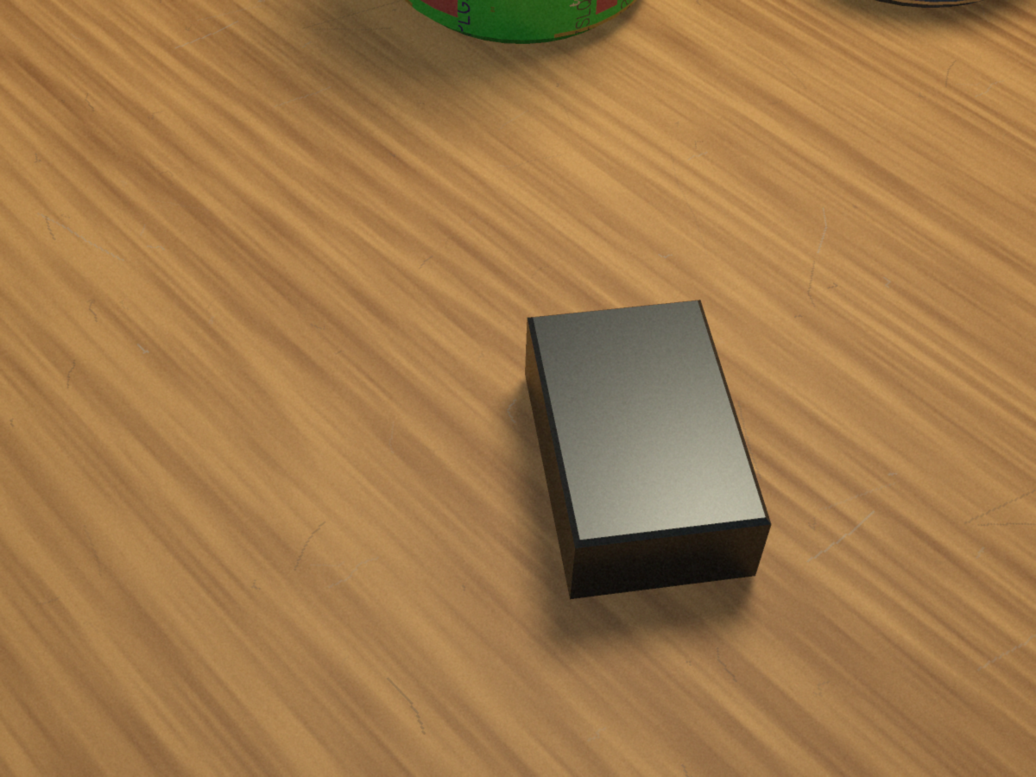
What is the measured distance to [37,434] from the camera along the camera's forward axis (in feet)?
0.975

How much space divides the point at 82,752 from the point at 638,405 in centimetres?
12.7

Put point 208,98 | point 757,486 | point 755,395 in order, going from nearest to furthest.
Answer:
point 757,486 → point 755,395 → point 208,98

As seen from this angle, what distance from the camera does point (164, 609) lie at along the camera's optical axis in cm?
27.1

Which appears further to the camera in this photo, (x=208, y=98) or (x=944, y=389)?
(x=208, y=98)

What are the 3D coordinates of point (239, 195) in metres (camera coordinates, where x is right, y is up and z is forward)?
(-0.071, 0.049, 0.345)

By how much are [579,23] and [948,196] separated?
111 mm

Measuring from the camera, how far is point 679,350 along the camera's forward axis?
287 mm

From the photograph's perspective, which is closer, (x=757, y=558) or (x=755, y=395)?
(x=757, y=558)

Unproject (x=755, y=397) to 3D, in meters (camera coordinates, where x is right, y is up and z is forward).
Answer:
(0.054, -0.002, 0.308)

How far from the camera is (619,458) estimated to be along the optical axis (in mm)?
270

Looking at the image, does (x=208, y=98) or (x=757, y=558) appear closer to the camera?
(x=757, y=558)

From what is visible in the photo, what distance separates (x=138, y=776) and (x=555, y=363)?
11.5 centimetres

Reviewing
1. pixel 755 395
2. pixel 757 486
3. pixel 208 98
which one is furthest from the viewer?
pixel 208 98

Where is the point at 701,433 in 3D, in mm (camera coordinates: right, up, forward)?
(37, -9, 274)

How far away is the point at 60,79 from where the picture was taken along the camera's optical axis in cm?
37.1

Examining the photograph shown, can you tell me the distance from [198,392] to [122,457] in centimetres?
2.3

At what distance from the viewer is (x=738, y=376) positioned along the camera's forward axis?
1.021 ft

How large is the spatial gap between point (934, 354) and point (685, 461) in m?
0.083

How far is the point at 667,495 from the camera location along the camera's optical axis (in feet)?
0.868

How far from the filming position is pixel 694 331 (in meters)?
0.291

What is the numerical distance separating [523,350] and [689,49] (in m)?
0.122

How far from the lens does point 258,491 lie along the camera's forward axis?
0.289 m
